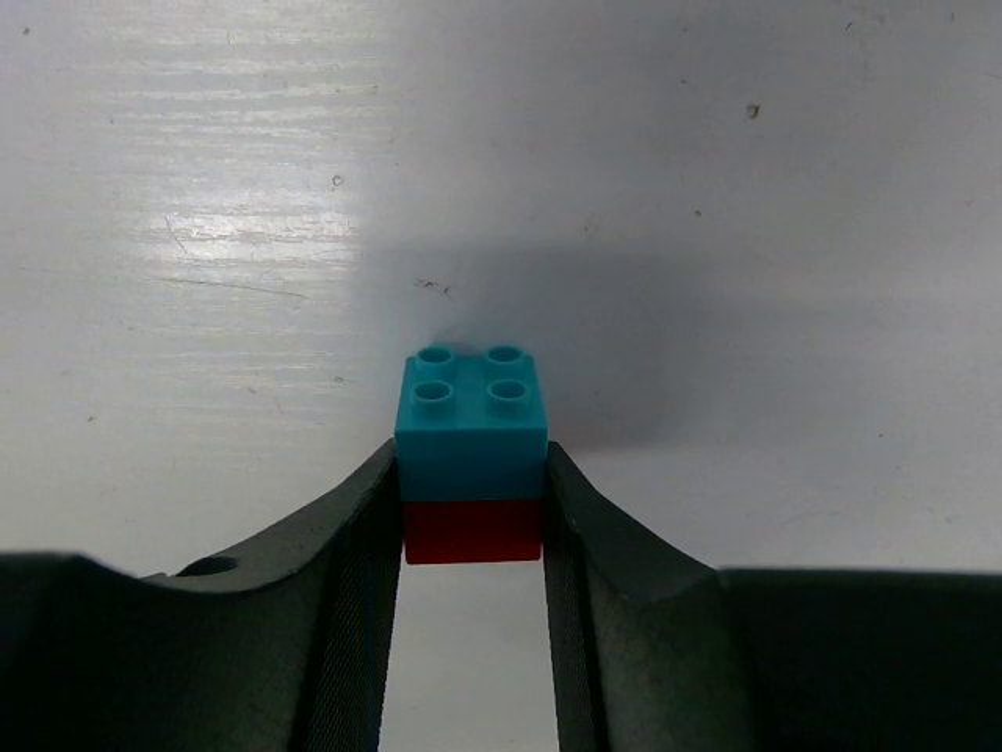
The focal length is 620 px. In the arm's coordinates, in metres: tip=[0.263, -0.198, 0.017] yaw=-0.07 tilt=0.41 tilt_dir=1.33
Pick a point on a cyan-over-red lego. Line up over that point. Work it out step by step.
Cyan-over-red lego: at (473, 423)
Spot straight below the gripper: (474, 452)
Offset right in the image ≈ 0.000 m
Offset up in the image ≈ 0.019 m
Image right, in the arm's axes = (cos(yaw), sin(yaw)) = (cos(-0.07), sin(-0.07)) = (0.998, -0.070)
Image up, in the arm's axes = (-sin(yaw), cos(yaw)) = (0.070, 0.998)
Move = offset right × image right + offset up × image up = 0.000 × (0.998, -0.070) + 0.019 × (0.070, 0.998) = (0.001, 0.019) m
Goal = tip + move = (0.263, -0.198) + (0.001, 0.019) = (0.264, -0.179) m
Length of the move = √(0.001² + 0.019²) = 0.019 m
Already lined up (within 0.02 m)? 0.019 < 0.02, so yes
